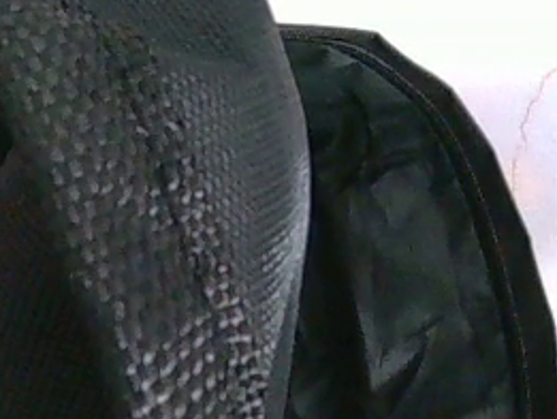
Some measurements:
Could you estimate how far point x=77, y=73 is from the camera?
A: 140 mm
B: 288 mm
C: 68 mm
C
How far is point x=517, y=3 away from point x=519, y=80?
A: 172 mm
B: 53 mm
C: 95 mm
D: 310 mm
B
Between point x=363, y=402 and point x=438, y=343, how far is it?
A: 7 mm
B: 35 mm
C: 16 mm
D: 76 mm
B
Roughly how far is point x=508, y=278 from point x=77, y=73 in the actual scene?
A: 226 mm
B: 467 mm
A
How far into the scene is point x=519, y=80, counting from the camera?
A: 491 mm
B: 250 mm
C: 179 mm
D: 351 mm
A
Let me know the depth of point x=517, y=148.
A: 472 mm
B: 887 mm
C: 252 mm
A
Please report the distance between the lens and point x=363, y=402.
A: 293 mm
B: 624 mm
A
